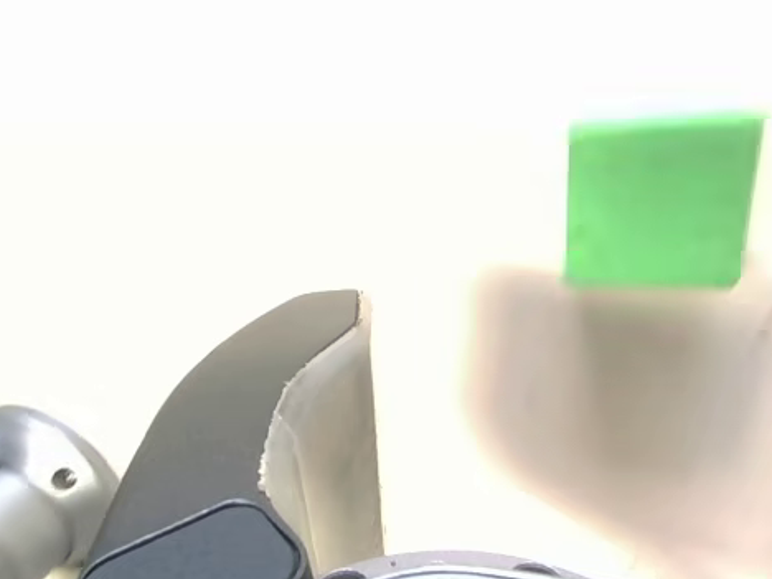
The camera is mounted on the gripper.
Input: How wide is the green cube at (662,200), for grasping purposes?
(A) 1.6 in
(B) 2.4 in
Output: A
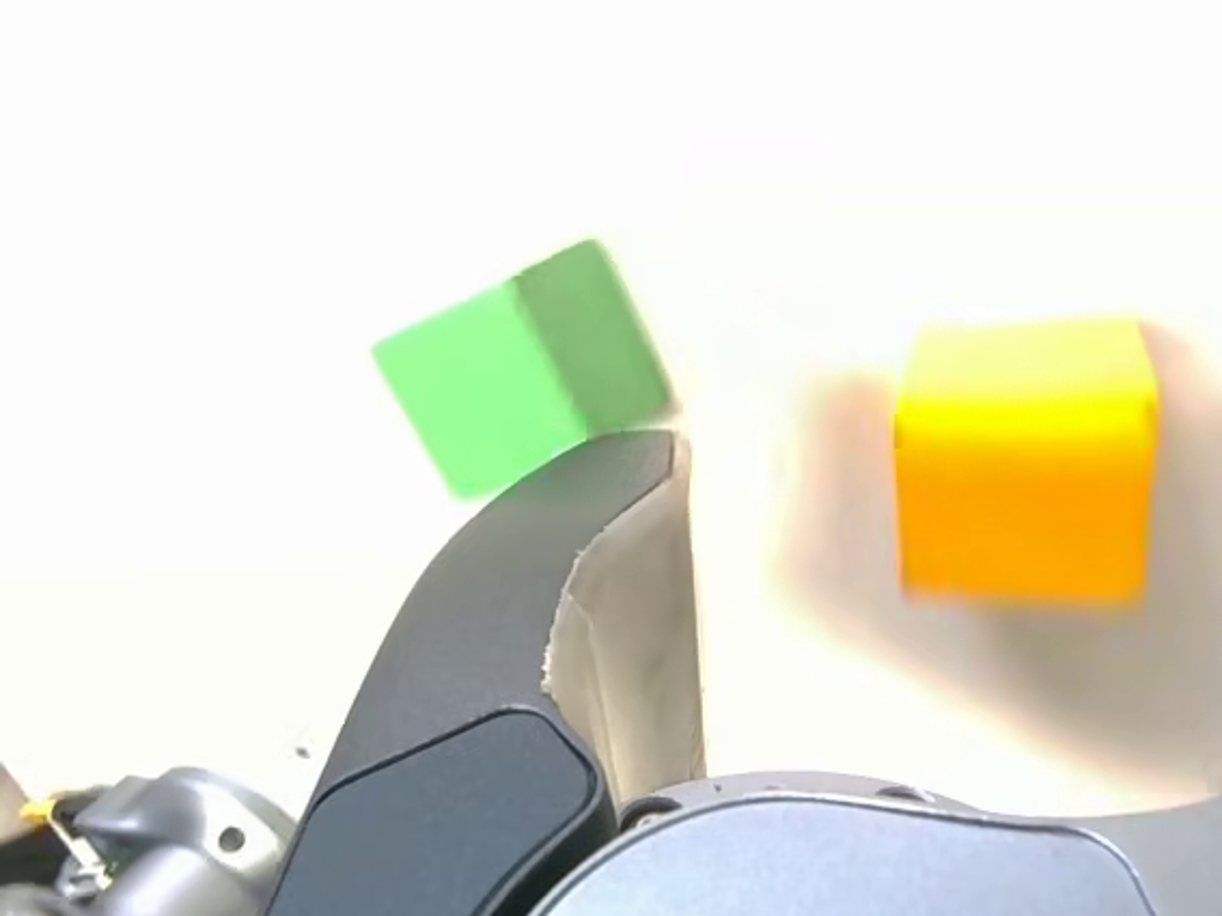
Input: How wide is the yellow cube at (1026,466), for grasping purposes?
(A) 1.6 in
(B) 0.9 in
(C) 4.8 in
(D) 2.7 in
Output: A
